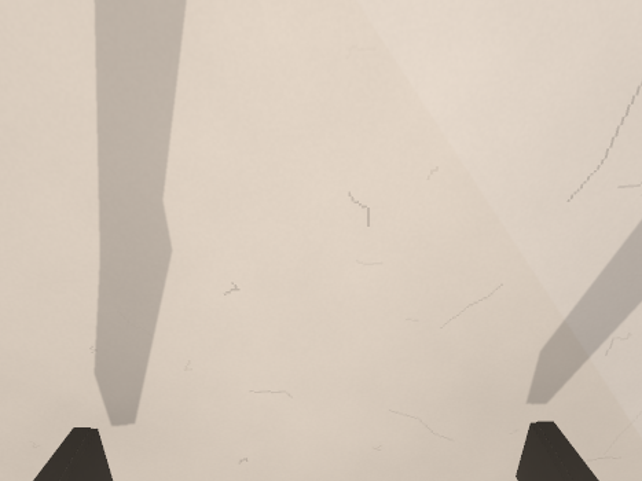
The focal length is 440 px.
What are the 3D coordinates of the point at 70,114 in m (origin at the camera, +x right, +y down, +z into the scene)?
(-0.042, -0.021, 0.076)

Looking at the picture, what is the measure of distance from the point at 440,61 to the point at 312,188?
0.03 m

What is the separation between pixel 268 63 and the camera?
0.07 m

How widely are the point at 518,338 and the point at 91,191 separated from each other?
3.72 inches

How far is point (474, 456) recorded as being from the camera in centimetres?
11.4

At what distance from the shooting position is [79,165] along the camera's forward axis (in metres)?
0.08

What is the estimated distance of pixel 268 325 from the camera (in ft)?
0.31

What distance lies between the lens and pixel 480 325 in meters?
0.10

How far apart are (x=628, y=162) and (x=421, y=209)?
0.130 feet

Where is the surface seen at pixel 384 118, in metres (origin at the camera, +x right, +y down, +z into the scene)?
(0.011, -0.021, 0.078)

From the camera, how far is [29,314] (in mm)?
91

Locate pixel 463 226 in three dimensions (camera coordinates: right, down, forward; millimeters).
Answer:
(28, -3, 87)

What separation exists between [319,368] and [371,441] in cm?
2.8

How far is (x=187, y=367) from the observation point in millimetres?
98

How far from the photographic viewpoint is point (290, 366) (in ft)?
0.32

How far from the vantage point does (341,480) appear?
11.5 cm
